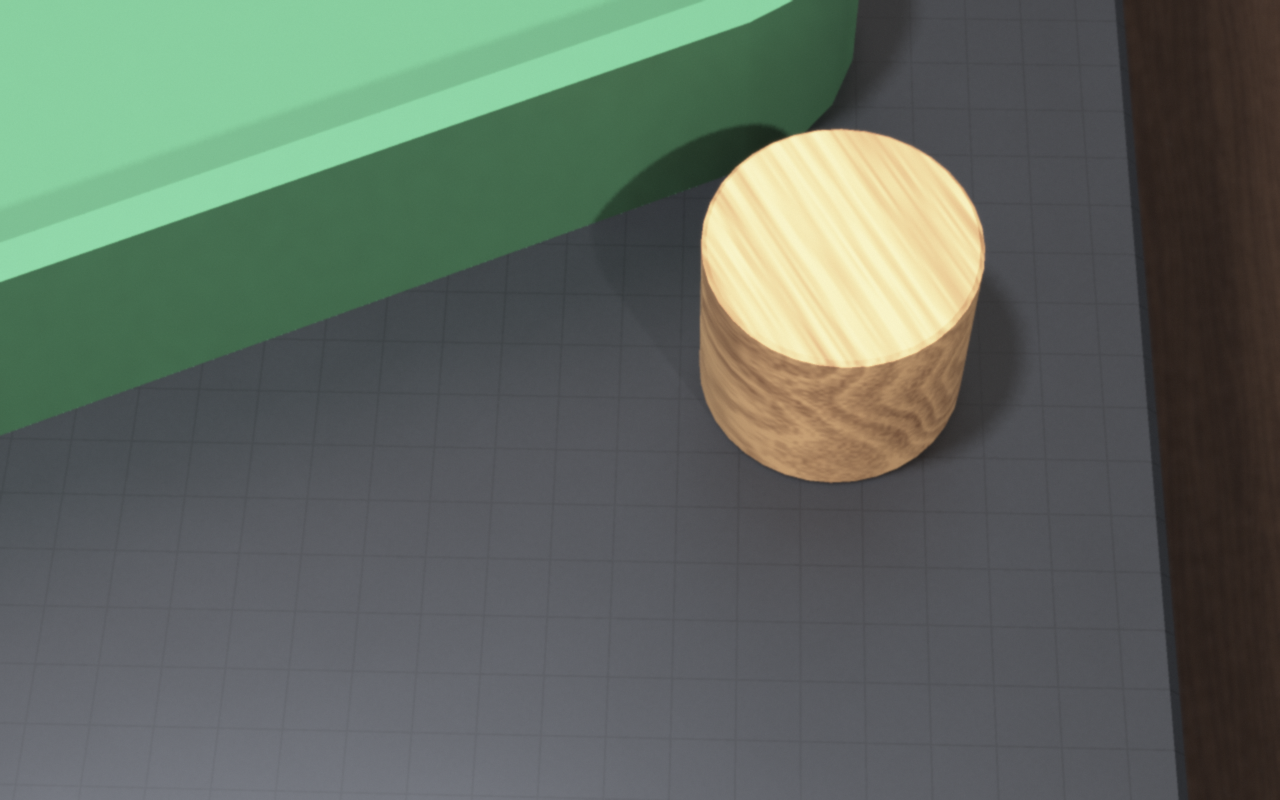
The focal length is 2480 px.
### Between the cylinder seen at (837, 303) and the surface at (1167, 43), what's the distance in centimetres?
approx. 96.7 cm

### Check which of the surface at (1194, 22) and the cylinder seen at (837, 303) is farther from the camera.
the surface at (1194, 22)

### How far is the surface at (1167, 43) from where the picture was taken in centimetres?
approx. 131.4 cm

